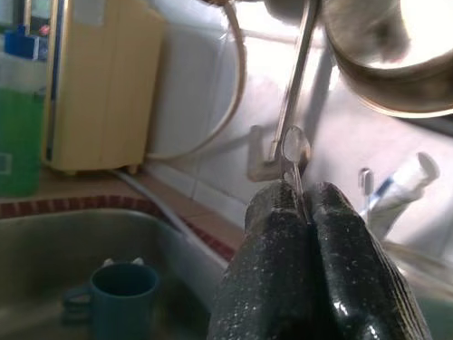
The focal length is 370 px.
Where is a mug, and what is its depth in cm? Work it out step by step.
Pixel: (117, 300)
Edges: (64, 295), (152, 310)
Apparent size = sqrt((152 - 64)**2 + (310 - 295)**2) = 89 px
Physical size ~ 11.2 cm
Distance = focal length * physical size / apparent size = 370 * 11.2 / 89 = 46.6 cm
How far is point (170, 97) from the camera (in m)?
0.642
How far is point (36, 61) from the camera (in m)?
0.447
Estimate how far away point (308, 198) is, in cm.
8.8
